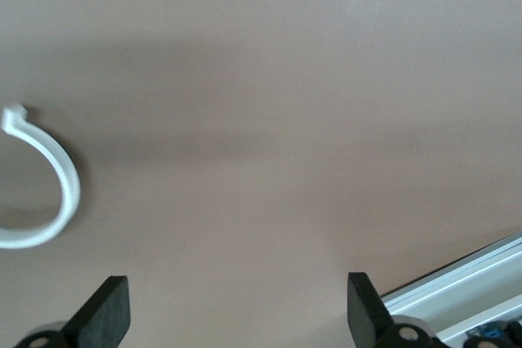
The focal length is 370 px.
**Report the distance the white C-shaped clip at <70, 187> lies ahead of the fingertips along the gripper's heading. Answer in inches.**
10

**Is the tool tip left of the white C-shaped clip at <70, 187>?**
No

